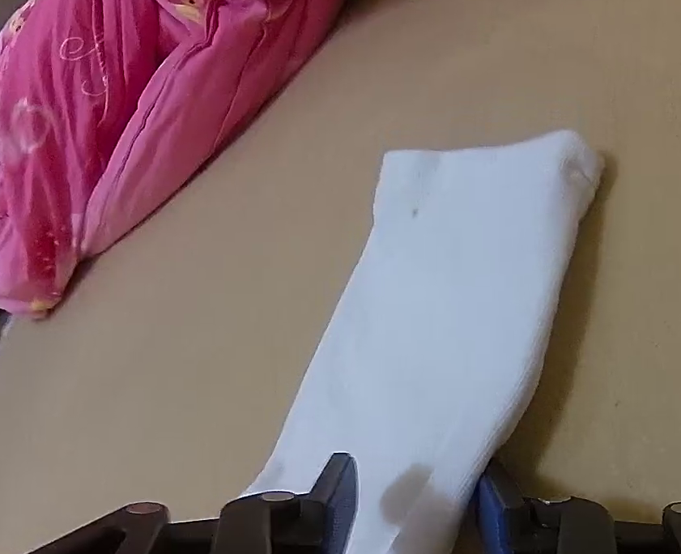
point <200, 100> z-depth	48.4 cm
estimated depth of point <308, 532>	9.6 cm
foreground pick, point <318, 179> vs point <385, 402>	point <385, 402>
Euclidean point <59, 211>–point <200, 100>	27.3 cm
